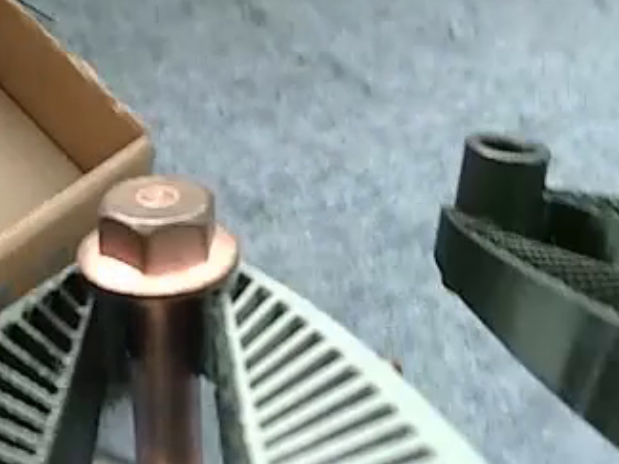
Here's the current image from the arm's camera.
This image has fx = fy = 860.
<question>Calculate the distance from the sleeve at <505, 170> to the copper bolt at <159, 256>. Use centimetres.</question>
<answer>Somewhere around 10.0cm.</answer>
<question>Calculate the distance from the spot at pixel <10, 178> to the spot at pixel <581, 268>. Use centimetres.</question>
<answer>Somewhere around 19.4cm.</answer>
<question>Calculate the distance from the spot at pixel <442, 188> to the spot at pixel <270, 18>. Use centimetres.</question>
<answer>Somewhere around 10.1cm.</answer>
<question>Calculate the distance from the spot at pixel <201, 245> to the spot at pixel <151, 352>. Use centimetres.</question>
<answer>Somewhere around 1.7cm.</answer>
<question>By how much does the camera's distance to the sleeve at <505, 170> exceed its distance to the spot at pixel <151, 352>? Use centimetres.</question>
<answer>7.2cm farther.</answer>
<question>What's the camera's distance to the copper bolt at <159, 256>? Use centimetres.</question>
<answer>11.7cm, roughly.</answer>
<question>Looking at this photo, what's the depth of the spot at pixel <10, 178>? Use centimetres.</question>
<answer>29.3cm.</answer>
